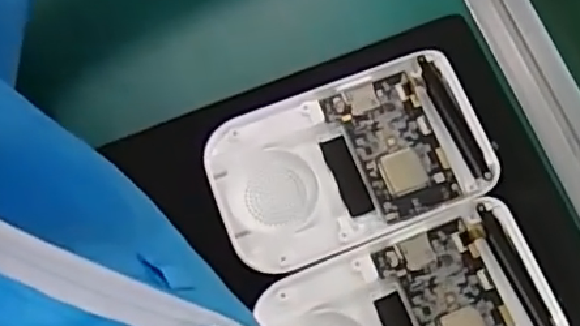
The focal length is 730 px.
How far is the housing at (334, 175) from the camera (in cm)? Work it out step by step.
Edges: (218, 211), (473, 109)
True span ≈ 16.0 cm
Span in pixels = √((473 − 218)² + (211 − 109)²) = 275 px
Depth = focal length × true span / span in pixels = 730 × 16.0 / 275 = 42.5 cm
